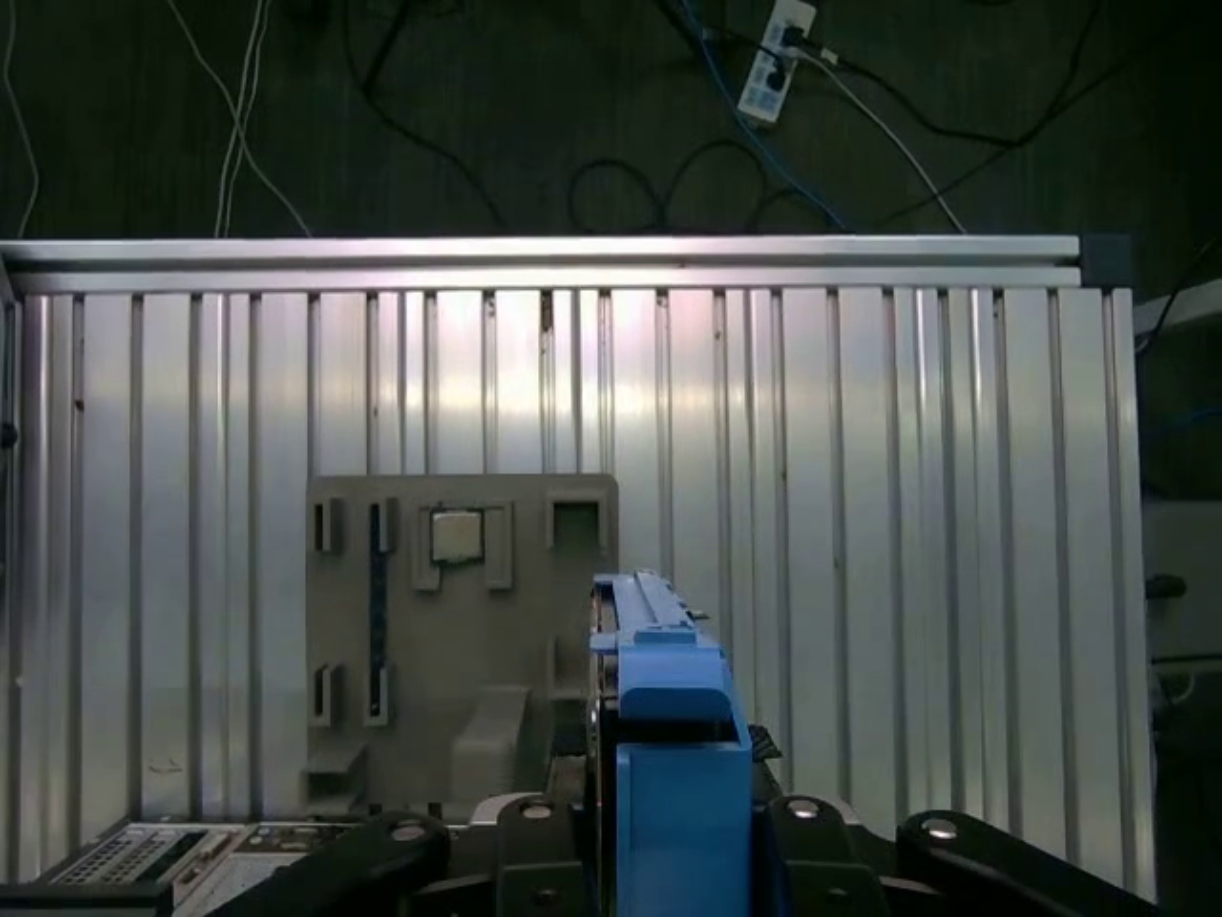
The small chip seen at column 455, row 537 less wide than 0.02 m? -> no
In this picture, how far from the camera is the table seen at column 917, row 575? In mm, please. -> 525 mm
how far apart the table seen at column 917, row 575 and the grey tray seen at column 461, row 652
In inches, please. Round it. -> 12 in
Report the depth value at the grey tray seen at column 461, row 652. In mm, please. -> 505 mm
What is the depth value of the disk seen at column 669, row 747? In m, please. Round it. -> 0.12 m
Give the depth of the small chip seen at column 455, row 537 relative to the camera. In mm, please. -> 499 mm
